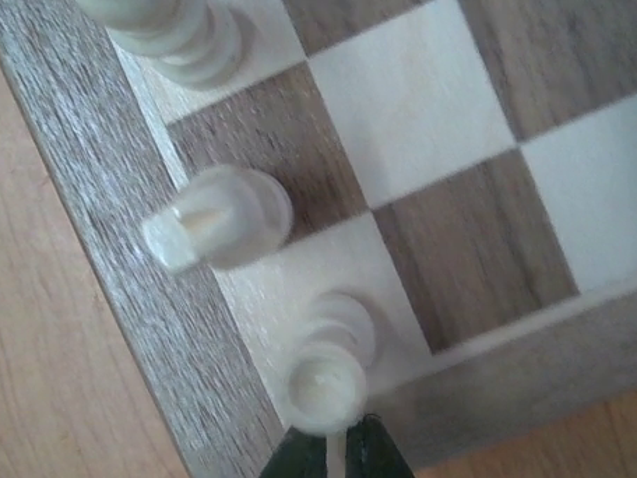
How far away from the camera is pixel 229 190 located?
0.228 ft

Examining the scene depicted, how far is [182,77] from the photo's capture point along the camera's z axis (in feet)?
0.33

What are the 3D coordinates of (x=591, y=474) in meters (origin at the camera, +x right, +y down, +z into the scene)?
(0.066, 0.057, 0.129)

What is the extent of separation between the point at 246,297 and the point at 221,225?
0.04 metres

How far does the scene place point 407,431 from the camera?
0.348ft

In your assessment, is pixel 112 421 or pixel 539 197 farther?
pixel 112 421

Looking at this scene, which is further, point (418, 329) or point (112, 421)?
point (112, 421)

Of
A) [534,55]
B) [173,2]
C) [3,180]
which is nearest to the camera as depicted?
[173,2]

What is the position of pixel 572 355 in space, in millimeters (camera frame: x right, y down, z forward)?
(48, 22, 102)

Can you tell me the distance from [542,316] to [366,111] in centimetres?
5.1

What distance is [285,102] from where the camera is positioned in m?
0.10

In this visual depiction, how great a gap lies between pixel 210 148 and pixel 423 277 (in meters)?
0.05

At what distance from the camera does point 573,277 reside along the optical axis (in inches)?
3.99

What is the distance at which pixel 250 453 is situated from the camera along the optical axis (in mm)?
109

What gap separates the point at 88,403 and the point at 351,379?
0.09 meters

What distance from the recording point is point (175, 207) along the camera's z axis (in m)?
0.07

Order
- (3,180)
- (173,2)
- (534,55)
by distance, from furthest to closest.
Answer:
(3,180), (534,55), (173,2)

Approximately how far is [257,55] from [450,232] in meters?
0.05

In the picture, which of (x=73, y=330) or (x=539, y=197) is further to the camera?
(x=73, y=330)

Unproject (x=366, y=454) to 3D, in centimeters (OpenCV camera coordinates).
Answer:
(0.6, 2.9, 7.2)

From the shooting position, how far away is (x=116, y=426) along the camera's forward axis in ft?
0.45

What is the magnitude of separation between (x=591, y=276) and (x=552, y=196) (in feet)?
0.06

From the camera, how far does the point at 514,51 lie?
99 millimetres
